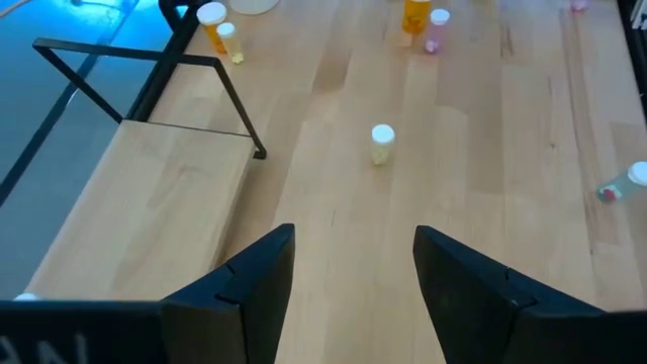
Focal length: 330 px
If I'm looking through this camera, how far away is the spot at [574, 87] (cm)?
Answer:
It's 47.8 centimeters away.
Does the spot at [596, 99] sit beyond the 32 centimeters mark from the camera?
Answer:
yes
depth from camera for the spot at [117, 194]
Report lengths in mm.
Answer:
Roughly 400 millimeters from the viewpoint.
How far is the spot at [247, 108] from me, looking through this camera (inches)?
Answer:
19.7 inches or so.
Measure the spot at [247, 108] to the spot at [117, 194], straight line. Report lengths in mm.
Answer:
The distance is about 213 millimeters.
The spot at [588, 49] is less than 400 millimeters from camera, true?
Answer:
no
